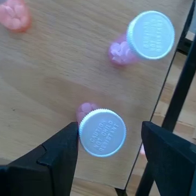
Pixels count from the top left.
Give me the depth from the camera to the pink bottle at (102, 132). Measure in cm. 9.6 centimetres
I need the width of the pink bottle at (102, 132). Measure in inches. 1.0 inches
